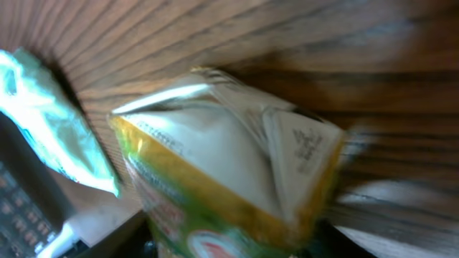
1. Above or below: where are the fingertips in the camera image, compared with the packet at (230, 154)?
below
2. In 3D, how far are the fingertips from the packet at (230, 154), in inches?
1.8 inches
